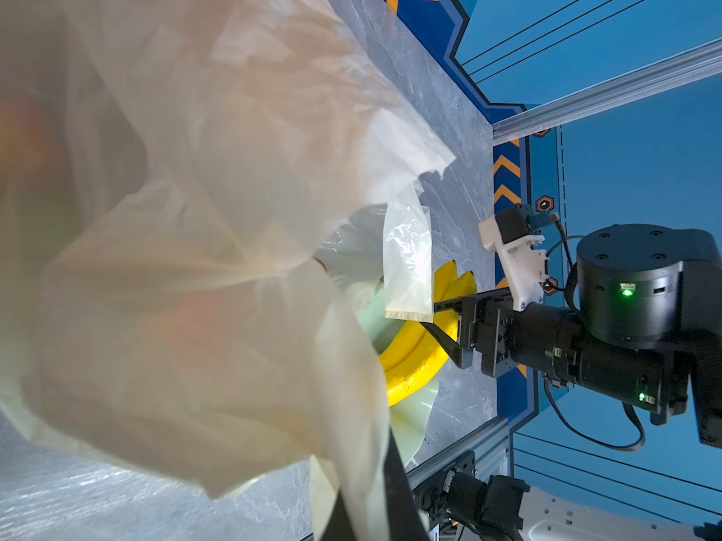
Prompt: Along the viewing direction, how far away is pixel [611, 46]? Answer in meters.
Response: About 0.571m from the camera.

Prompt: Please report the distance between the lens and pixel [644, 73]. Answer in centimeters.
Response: Pixel [644, 73] sits about 61.3cm away.

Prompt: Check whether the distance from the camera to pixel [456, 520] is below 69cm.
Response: Yes.

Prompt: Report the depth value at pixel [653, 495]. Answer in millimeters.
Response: It's roughly 574mm from the lens.

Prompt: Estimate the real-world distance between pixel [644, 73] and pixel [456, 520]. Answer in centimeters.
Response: approx 90.8cm

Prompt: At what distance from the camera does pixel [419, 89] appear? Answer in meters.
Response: Depth: 0.549m.

